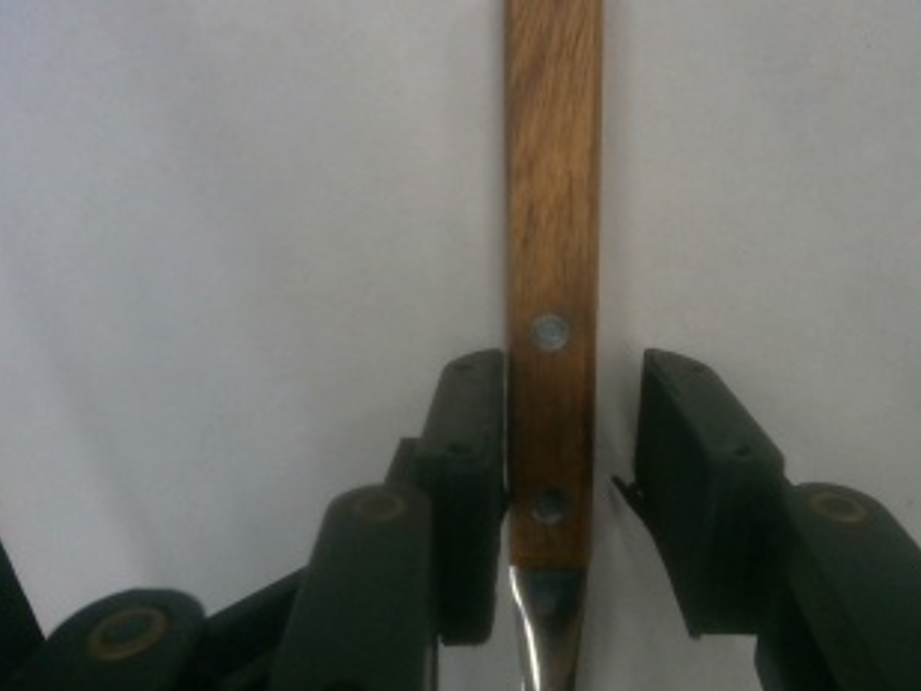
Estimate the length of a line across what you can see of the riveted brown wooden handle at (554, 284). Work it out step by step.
Real size ≈ 1.2 cm
Endpoints: (508, 284), (597, 284)
Apparent size = 597 - 508 = 89 px
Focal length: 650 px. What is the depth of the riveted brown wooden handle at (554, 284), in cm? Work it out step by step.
Depth = focal length * real size / apparent size = 650 * 1.2 / 89 = 8.8 cm
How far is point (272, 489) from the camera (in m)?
0.118
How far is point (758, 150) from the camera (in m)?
0.110
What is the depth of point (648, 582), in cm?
11.3
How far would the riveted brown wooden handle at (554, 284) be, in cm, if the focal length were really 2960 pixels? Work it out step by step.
Depth = focal length * real size / apparent size = 2960 * 1.2 / 89 = 39.9 cm
